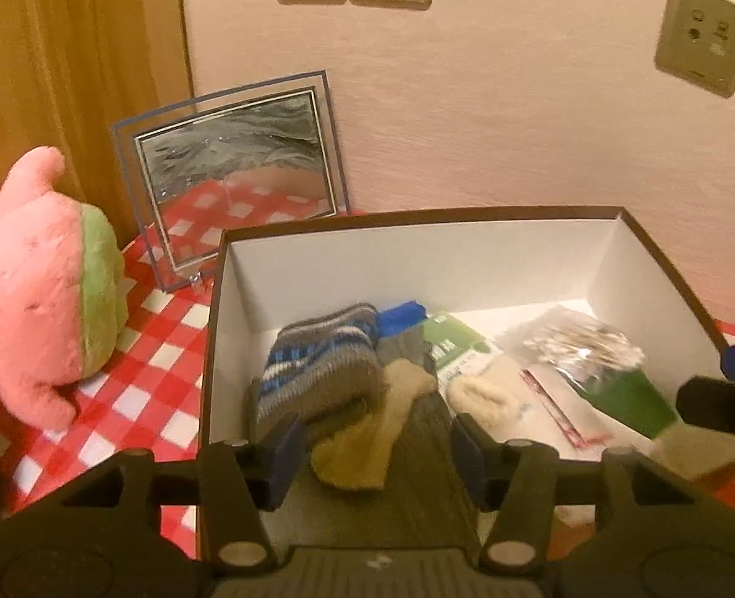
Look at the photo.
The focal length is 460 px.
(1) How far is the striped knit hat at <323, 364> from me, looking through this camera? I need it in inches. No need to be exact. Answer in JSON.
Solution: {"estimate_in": 11}
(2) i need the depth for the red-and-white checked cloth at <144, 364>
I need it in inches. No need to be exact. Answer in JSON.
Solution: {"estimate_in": 15}
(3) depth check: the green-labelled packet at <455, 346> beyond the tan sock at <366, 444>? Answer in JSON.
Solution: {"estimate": true}
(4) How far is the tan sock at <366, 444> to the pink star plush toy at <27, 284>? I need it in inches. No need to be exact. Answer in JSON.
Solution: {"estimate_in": 11}
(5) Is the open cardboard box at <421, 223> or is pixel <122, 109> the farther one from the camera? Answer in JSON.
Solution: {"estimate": "pixel <122, 109>"}
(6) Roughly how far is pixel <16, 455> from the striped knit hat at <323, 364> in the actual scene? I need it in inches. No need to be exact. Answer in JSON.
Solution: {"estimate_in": 12}
